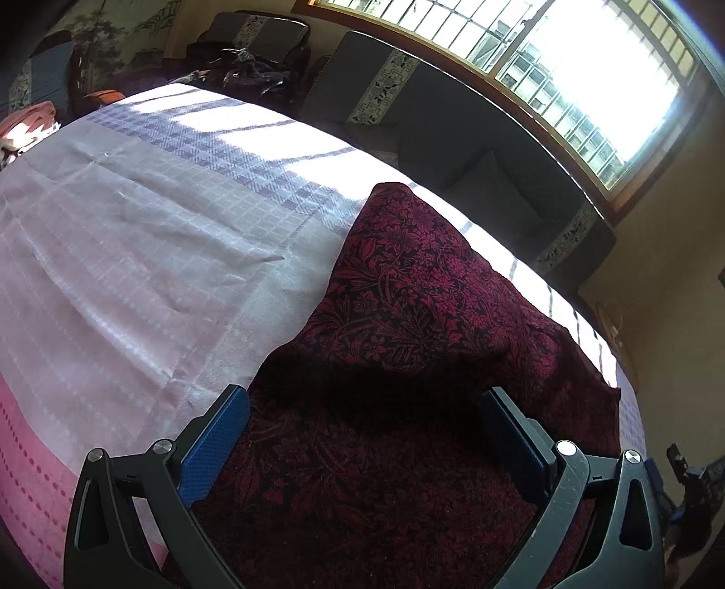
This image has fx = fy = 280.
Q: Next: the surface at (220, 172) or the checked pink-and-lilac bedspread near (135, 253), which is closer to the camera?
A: The checked pink-and-lilac bedspread near (135, 253)
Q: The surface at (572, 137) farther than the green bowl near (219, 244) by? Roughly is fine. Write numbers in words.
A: No green bowl visible
